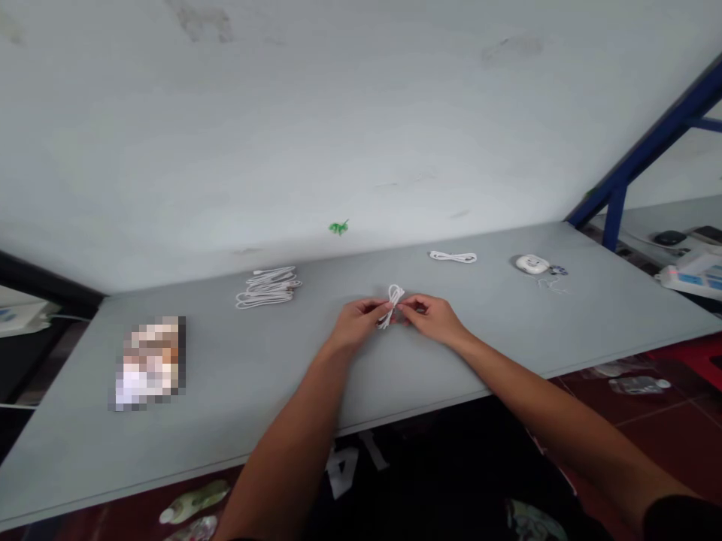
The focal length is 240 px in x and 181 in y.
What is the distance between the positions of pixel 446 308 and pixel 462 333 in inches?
2.01

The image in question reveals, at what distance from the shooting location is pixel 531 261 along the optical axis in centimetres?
48.0

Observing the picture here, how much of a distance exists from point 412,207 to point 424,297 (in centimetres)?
34.1

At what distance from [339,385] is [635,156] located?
0.78 metres

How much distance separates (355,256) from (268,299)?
0.23m

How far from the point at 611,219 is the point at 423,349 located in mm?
605

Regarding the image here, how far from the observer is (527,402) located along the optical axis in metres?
0.29

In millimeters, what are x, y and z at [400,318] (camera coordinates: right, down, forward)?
(70, 112, 420)

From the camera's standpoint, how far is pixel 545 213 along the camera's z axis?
1.978 ft

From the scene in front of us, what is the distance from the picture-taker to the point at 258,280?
1.702 feet

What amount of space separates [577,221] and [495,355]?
0.58 meters

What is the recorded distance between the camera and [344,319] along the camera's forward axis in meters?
0.37

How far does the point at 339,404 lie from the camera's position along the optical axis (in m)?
0.33

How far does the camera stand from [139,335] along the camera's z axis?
0.44 meters

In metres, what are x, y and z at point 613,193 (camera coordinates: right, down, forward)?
(0.575, -0.231, 0.500)

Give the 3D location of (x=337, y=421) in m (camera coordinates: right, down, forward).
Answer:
(-0.030, 0.262, 0.322)

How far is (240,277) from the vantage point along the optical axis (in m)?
0.53

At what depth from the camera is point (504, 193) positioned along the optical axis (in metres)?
0.58
